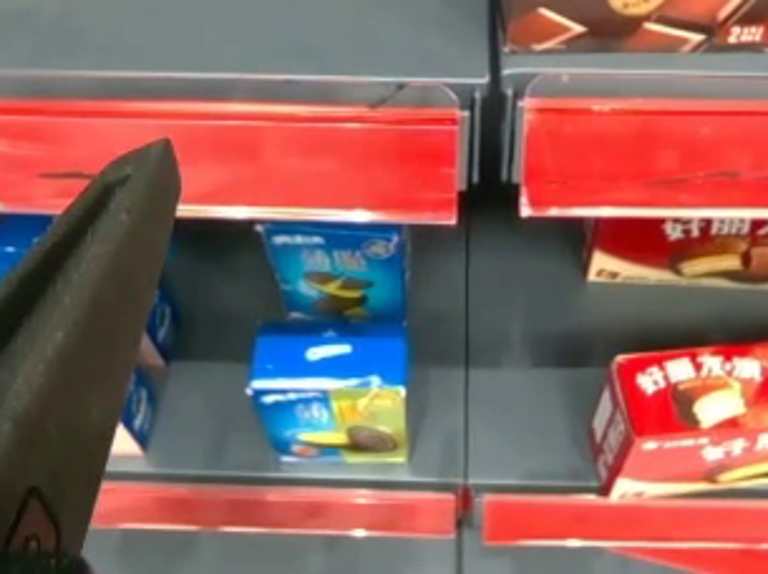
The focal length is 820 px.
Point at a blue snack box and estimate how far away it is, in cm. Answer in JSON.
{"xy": [326, 388], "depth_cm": 49.6}
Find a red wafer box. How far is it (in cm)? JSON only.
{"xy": [723, 414], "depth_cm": 49.3}
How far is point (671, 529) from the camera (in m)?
0.575
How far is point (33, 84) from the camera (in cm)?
26.6
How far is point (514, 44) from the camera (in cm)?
25.9
